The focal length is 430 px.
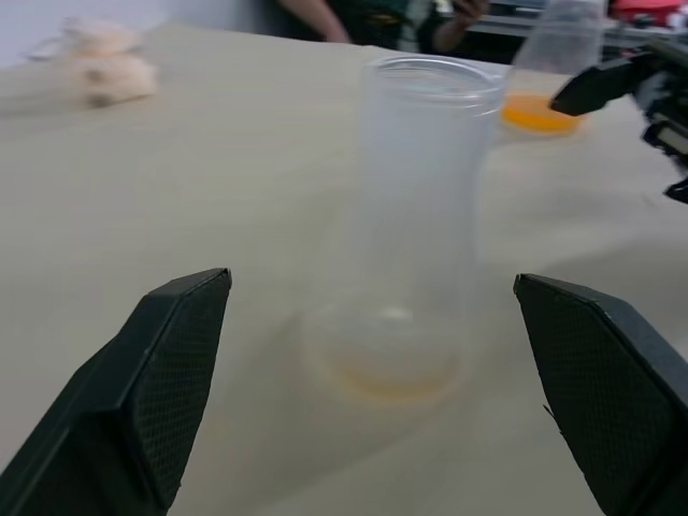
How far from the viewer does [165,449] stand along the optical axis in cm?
6.4

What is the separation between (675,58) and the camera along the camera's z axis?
0.230 meters

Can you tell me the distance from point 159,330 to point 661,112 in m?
0.295

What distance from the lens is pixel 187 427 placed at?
7.2 cm

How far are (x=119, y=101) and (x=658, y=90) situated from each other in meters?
0.496

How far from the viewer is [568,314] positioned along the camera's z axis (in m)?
0.079

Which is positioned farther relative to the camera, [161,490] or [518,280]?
[518,280]

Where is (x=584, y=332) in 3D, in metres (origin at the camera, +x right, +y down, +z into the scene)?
(0.043, 0.013, 0.074)

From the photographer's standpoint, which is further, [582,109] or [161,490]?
[582,109]

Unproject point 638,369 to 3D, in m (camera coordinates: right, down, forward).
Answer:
(0.044, 0.016, 0.062)

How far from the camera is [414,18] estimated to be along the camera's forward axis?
3.412 feet

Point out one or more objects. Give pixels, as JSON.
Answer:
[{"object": "person", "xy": [366, 16]}]

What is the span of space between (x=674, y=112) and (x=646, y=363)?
0.825 feet

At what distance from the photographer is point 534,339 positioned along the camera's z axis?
0.093 metres

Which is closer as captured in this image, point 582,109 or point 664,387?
point 664,387

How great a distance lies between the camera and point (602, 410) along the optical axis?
6.8 cm

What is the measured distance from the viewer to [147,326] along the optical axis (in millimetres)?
68
